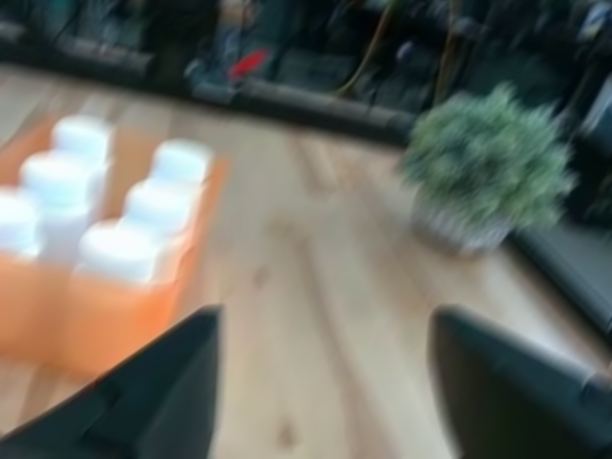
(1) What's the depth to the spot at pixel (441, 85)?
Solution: Approximately 350.1 cm
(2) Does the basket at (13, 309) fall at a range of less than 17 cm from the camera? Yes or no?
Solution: No
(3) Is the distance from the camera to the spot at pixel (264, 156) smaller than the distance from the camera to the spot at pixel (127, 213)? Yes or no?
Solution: No
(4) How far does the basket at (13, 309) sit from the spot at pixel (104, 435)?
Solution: Approximately 22.0 cm
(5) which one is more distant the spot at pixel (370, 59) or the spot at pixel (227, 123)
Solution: The spot at pixel (370, 59)
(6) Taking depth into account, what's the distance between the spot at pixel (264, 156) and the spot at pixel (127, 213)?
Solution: Approximately 33.4 cm
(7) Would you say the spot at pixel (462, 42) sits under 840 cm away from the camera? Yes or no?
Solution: Yes
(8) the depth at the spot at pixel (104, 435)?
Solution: Approximately 6.0 cm
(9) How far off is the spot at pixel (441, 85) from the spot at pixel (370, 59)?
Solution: Approximately 46.3 cm
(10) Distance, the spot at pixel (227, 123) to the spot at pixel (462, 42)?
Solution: Approximately 305.1 cm
